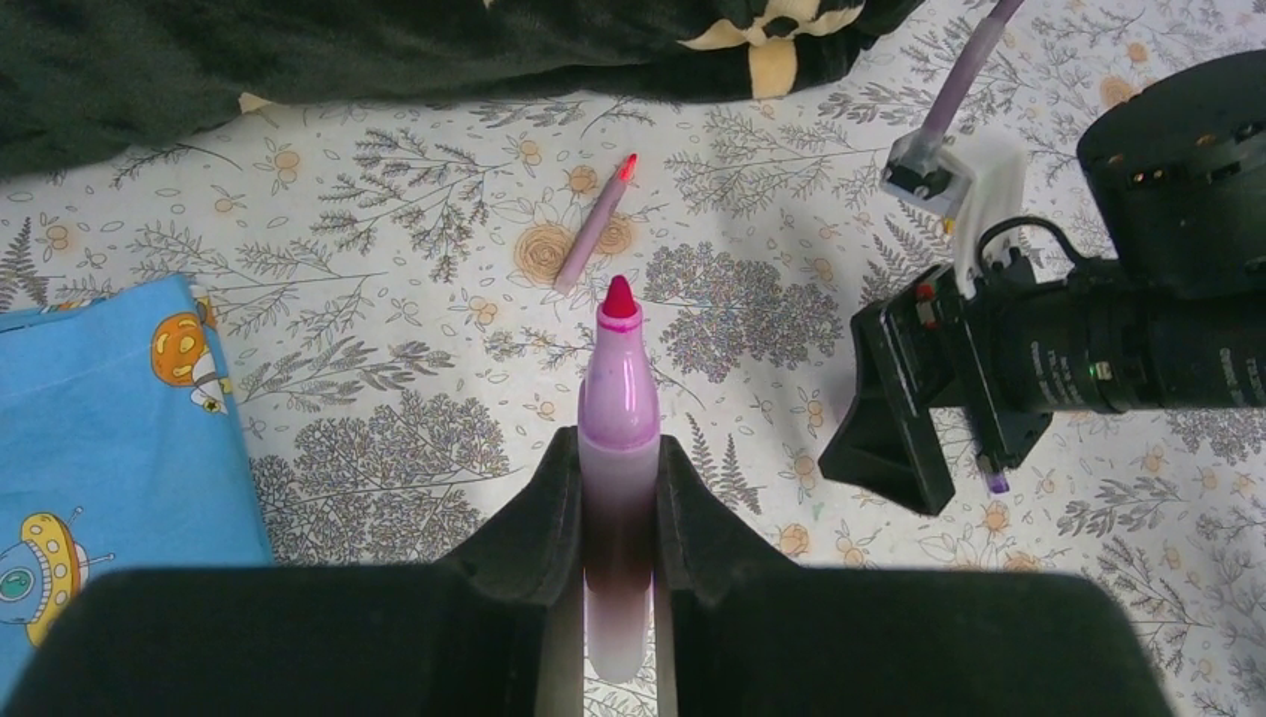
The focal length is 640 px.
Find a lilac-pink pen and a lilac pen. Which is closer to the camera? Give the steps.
Lilac-pink pen: pixel (617, 421), depth: about 10.5 cm
Lilac pen: pixel (608, 200), depth: about 39.3 cm
Depths: 10.5 < 39.3
Answer: lilac-pink pen
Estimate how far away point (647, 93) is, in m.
0.419
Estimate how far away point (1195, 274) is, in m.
0.201
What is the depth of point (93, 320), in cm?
30.3
